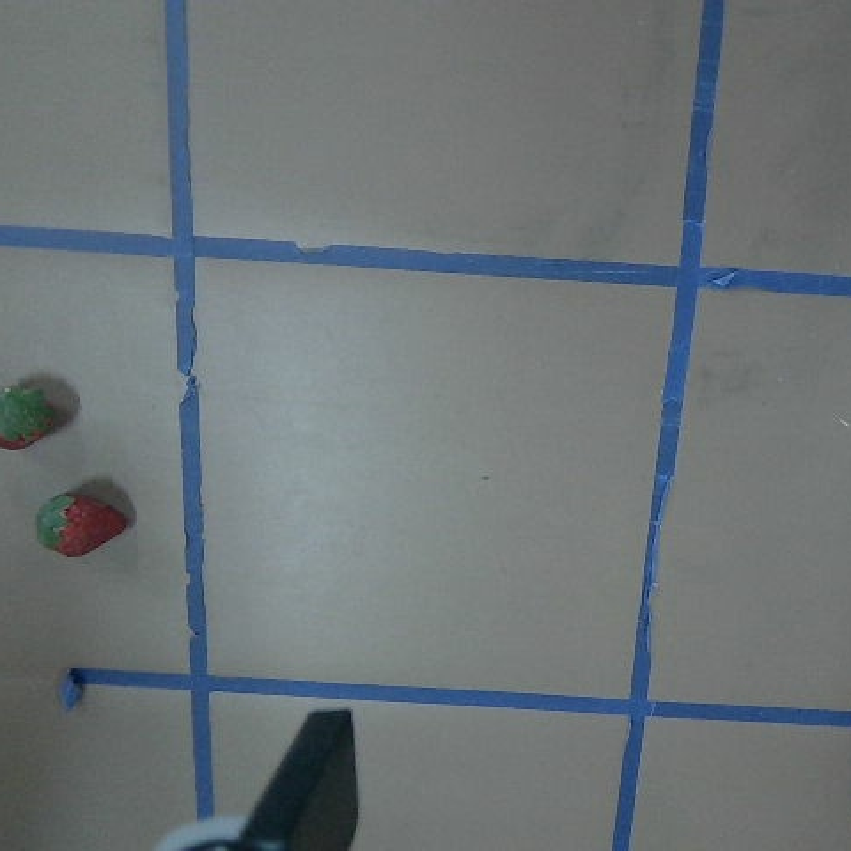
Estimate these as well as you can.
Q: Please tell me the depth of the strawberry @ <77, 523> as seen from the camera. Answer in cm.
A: 40
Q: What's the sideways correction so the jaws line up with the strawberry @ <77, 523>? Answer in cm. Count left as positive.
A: 24
